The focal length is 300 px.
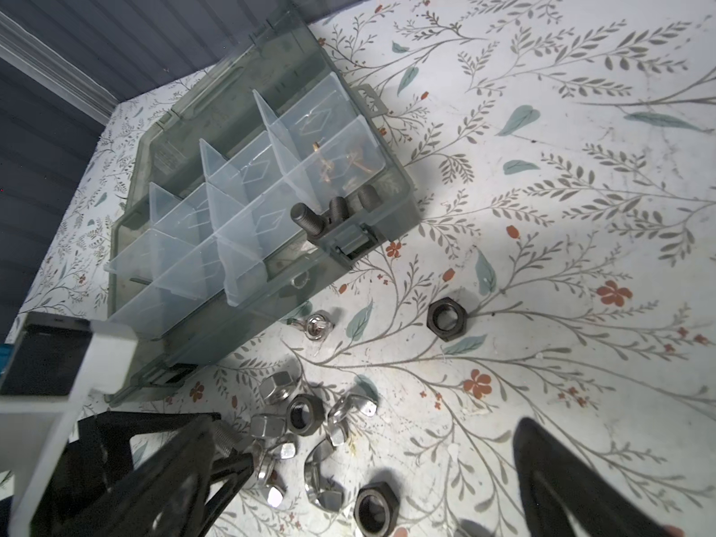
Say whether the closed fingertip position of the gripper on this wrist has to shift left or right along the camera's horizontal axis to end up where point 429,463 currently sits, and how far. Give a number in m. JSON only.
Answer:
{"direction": "right", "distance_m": 0.040}

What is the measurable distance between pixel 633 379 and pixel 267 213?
10.07 inches

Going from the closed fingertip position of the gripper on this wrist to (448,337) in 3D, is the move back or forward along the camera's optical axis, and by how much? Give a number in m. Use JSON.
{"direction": "forward", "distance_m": 0.091}

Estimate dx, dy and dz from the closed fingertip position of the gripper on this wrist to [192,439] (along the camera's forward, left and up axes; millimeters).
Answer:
(-9, 50, 4)

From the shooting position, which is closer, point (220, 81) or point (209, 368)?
point (209, 368)

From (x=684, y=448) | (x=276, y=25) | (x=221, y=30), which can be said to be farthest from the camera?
(x=221, y=30)

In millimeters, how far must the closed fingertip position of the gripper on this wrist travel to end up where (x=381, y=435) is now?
117

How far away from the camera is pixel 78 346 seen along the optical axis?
5.78 inches

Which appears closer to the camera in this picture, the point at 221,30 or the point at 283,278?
the point at 283,278

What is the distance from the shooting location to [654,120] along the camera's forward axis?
18.4 centimetres

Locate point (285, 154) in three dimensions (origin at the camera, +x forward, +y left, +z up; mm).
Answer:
(256, 61, 90)

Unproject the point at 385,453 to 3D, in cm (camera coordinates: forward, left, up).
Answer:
(19.6, -1.8, -11.1)

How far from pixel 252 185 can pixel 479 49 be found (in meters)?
0.237

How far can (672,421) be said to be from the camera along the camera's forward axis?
0.467 feet

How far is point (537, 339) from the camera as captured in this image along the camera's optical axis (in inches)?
6.97

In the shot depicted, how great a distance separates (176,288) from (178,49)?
467 millimetres

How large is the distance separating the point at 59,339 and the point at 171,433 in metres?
0.175

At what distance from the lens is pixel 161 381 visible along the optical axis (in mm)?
259

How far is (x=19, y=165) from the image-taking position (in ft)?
1.836

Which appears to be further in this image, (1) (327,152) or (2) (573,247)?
(1) (327,152)

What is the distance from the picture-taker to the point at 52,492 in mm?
167

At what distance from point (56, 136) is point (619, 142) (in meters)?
0.885

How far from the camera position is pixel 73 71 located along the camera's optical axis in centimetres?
60.2

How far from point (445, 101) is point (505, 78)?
4.9 cm

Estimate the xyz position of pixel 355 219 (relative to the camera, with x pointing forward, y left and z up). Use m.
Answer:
(0.202, 0.002, 0.031)

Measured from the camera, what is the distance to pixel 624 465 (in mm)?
145

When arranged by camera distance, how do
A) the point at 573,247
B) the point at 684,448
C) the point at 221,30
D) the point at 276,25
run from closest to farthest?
1. the point at 684,448
2. the point at 573,247
3. the point at 276,25
4. the point at 221,30
